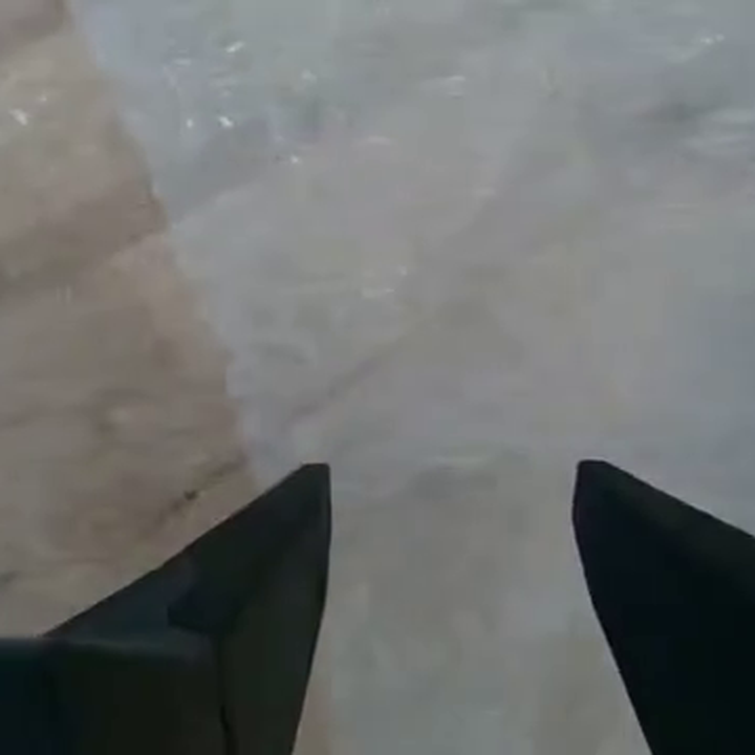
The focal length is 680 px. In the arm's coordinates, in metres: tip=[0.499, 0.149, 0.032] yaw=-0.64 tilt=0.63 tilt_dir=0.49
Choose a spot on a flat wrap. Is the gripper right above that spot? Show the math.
Flat wrap: at (567, 210)
Spot straight below the gripper: (400, 501)
Error right in the picture ≈ 0.040 m
Error up in the picture ≈ 0.067 m
Picture right, in the arm's axes = (cos(yaw), sin(yaw)) = (cos(-0.64), sin(-0.64)) = (0.802, -0.597)
Picture up, in the arm's axes = (-sin(yaw), cos(yaw)) = (0.597, 0.802)
Move = error right · picture right + error up · picture up = 0.040 · (0.802, -0.597) + 0.067 · (0.597, 0.802) = (0.072, 0.030) m
Target = tip + move = (0.499, 0.149) + (0.072, 0.030) = (0.571, 0.179) m
Distance to move = √(0.072² + 0.030²) = 0.078 m
Lined up (within 0.02 m)? 0.078 ≥ 0.02, so no
